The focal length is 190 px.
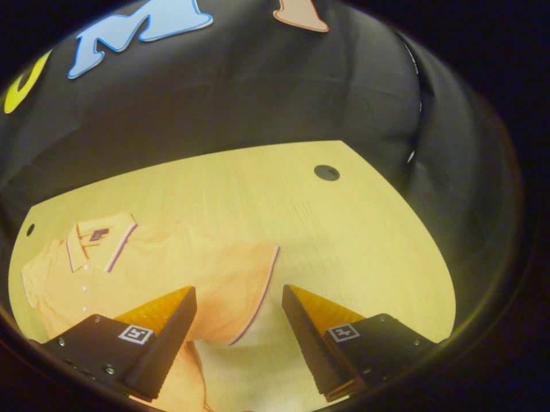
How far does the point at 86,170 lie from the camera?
0.958 ft

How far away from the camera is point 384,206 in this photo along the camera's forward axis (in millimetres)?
307

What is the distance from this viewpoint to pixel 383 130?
469 millimetres

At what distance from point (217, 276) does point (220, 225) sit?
90mm

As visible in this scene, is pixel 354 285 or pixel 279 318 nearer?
pixel 279 318

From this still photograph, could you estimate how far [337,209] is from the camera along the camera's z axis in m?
0.296

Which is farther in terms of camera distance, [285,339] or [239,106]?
[239,106]

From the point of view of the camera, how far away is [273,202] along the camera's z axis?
30.1 cm

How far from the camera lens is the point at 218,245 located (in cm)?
23.3

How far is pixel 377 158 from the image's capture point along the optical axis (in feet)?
1.741

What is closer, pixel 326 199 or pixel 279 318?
pixel 279 318

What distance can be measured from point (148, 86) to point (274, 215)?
38.8cm

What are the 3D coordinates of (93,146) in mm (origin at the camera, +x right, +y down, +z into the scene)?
(-432, -178, 262)

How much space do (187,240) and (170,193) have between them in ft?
0.445

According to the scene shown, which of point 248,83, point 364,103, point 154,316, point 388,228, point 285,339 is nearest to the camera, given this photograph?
point 154,316

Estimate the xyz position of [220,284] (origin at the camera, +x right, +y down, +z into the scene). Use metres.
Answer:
(-0.061, 0.106, 0.192)

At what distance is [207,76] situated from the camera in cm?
27.0

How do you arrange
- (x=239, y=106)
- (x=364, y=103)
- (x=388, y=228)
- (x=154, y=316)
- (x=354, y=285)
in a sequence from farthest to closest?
(x=364, y=103) → (x=239, y=106) → (x=388, y=228) → (x=354, y=285) → (x=154, y=316)

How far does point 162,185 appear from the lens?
0.325 m

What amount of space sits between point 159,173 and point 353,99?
0.554 m

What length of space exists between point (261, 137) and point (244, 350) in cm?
47.2

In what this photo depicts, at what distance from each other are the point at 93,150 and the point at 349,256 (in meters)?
0.599

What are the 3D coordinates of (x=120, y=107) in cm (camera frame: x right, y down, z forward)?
(-31.3, -25.1, 23.4)
